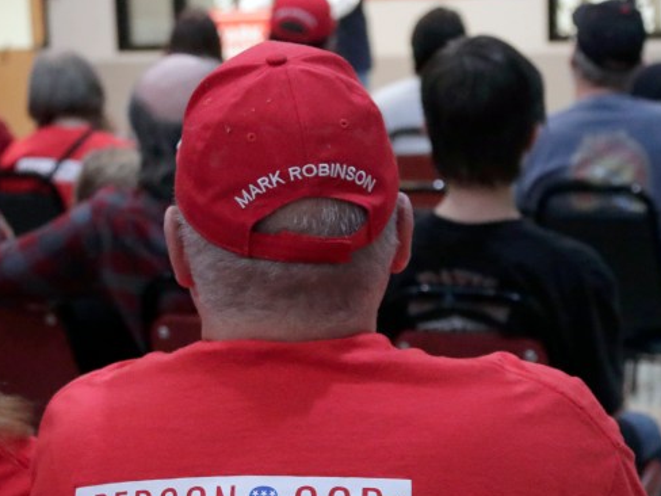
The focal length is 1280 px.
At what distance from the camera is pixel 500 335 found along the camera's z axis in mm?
2079

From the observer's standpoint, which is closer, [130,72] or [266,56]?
[266,56]

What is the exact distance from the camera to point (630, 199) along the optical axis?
300 centimetres

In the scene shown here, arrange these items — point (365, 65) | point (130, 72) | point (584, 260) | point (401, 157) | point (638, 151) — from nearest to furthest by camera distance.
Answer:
point (584, 260) → point (638, 151) → point (401, 157) → point (365, 65) → point (130, 72)

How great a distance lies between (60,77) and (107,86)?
5.87 metres

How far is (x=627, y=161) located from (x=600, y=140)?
85 millimetres

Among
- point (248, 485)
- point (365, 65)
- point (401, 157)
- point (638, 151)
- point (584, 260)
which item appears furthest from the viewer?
point (365, 65)

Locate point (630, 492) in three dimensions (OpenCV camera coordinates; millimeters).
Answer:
(230, 188, 998)

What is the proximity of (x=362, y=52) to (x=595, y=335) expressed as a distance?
4311 mm

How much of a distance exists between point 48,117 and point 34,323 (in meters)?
1.34

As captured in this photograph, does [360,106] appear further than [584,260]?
No

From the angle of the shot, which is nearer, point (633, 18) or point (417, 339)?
point (417, 339)

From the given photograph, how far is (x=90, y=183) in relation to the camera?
2.60 meters

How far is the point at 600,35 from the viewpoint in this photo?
3250mm

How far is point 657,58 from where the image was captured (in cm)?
784

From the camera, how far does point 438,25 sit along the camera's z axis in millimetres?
4044

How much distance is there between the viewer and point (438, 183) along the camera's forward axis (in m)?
3.36

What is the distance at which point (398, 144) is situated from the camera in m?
4.03

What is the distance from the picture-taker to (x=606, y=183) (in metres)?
2.83

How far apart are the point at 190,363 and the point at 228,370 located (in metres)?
0.03

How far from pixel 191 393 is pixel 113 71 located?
28.2 feet

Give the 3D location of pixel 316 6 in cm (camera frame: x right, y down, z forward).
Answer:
(-5, -78, 411)

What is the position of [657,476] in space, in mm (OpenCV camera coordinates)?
(539, 376, 2142)
